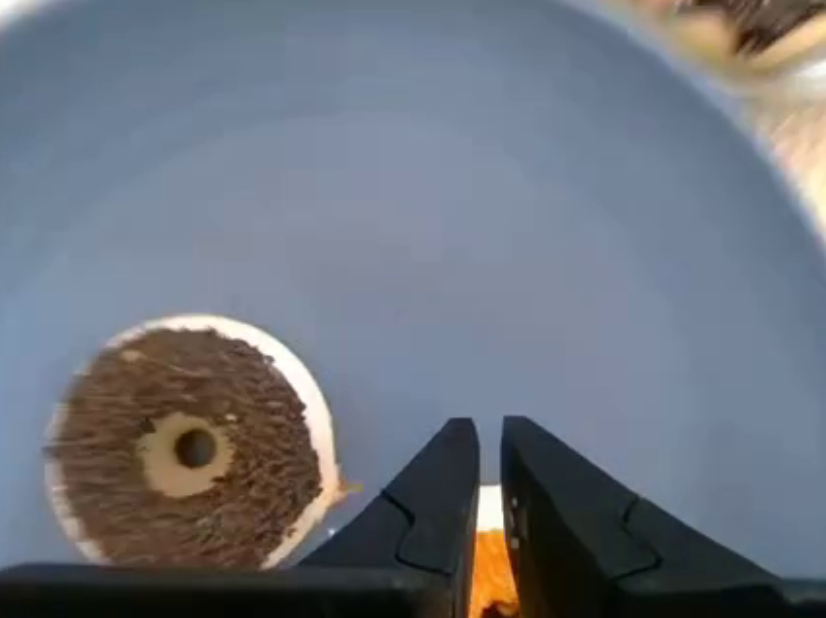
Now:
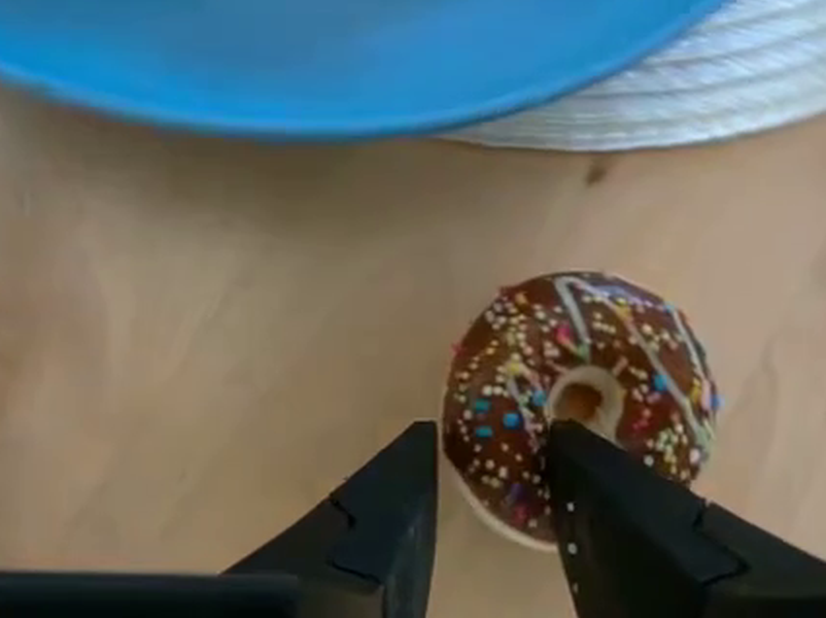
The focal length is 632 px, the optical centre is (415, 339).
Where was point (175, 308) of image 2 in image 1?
out of view
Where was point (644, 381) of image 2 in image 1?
out of view
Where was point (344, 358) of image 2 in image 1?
out of view
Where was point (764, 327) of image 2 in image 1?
out of view
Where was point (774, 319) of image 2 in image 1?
out of view
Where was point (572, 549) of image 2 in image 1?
on the gripper
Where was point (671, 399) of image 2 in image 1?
out of view
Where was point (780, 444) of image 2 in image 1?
out of view
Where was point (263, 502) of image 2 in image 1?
out of view
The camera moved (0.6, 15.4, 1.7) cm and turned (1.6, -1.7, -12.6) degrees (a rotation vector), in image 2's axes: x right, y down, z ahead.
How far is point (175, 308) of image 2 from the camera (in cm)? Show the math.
In image 1: out of view, so can't triangulate
Estimated depth: about 11.4 cm
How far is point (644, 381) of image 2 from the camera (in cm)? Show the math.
In image 1: out of view, so can't triangulate
Estimated depth: about 10.8 cm
